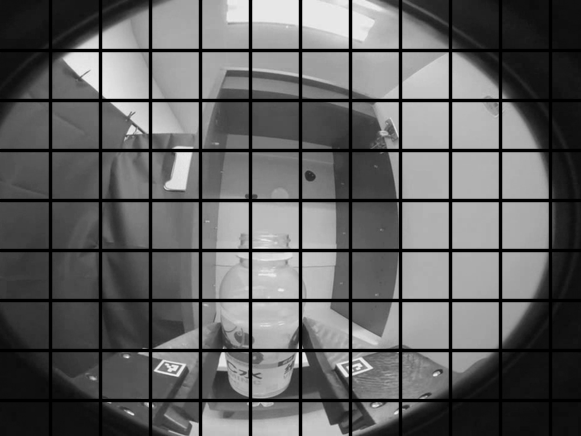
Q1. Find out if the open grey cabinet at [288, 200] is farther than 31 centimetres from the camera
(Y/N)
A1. Y.

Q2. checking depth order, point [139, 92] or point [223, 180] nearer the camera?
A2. Point [223, 180].

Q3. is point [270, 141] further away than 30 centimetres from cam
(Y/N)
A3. Y.

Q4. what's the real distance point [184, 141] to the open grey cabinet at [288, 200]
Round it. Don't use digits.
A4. Ninety-five centimetres.

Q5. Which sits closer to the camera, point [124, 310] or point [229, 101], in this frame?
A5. Point [229, 101].

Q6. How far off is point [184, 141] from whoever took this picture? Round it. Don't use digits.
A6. One hundred one centimetres.

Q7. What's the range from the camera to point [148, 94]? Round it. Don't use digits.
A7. One hundred twenty-eight centimetres.

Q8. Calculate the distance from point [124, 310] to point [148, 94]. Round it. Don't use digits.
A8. Two hundred thirty-six centimetres.

